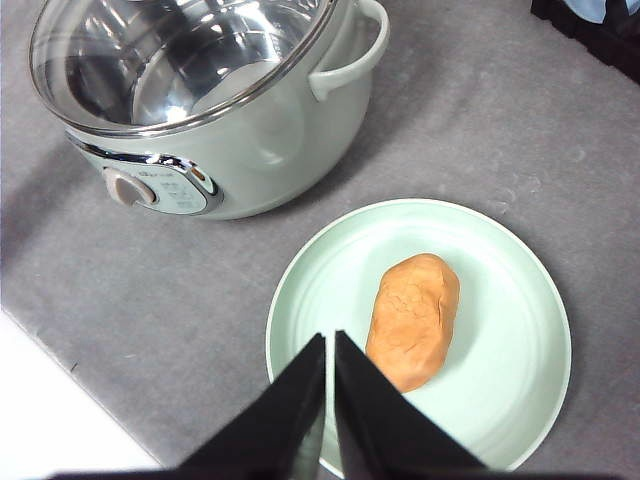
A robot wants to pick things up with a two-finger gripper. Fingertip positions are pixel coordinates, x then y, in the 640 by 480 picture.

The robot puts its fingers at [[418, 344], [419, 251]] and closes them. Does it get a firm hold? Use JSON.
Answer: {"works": false, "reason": "finger_hits_object"}

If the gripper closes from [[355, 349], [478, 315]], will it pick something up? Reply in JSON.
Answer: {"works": true}

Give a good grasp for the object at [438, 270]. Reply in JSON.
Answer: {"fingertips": [[361, 310], [471, 333]]}

